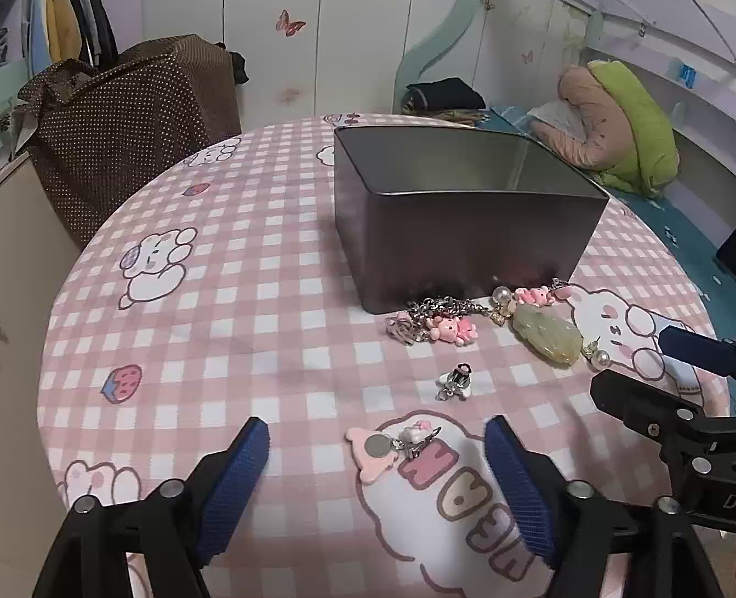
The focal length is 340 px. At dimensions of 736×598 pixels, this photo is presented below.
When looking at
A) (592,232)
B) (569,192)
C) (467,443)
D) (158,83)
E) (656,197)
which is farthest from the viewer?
(656,197)

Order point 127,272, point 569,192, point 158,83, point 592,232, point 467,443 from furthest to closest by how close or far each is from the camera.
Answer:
point 158,83 > point 127,272 > point 592,232 > point 569,192 > point 467,443

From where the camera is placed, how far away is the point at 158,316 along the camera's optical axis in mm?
168

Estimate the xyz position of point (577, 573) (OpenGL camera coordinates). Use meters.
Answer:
(0.039, -0.050, -0.038)

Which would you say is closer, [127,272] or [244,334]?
[244,334]

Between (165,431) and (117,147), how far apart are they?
816 millimetres

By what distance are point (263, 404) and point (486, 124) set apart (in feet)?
5.41

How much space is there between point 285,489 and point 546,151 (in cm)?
25.3

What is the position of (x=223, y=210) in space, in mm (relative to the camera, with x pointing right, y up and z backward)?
(-115, 72, -246)

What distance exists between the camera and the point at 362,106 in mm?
1451

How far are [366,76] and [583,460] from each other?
1.66 m

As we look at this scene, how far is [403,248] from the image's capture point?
14.7 centimetres

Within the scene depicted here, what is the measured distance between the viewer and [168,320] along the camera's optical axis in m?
0.17

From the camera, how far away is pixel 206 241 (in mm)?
217

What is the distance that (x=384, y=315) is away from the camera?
174 mm

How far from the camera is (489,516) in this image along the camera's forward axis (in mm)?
102

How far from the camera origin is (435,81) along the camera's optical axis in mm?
1408

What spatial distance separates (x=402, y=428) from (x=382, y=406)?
1.3 centimetres

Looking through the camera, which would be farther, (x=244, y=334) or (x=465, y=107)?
(x=465, y=107)

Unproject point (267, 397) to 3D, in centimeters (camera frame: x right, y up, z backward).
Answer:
(-4.4, -4.2, -13.8)

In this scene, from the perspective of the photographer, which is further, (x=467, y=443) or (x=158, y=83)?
(x=158, y=83)

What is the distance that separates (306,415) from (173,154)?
778 millimetres

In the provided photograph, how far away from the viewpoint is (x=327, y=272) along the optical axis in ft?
0.64
